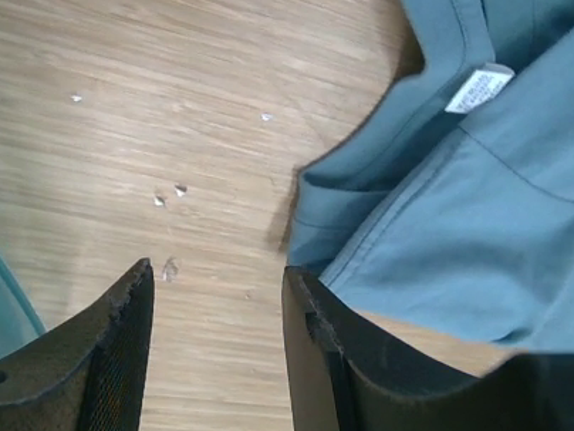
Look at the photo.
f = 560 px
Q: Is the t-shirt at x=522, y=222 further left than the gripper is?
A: no
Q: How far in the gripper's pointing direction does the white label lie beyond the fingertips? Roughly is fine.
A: The white label: 105 mm.
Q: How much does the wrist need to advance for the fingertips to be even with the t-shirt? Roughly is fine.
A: Estimated 97 mm.
